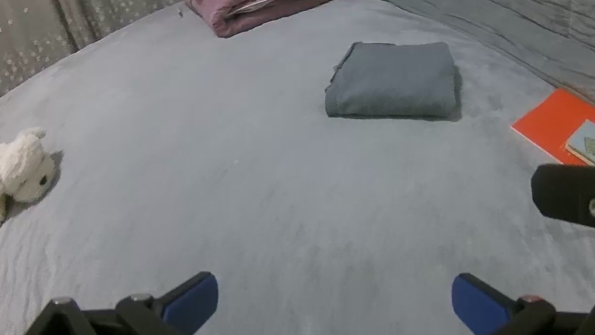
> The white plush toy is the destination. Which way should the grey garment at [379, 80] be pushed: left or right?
left
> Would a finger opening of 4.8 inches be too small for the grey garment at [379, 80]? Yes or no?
yes
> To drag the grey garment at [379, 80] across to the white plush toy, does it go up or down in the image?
down
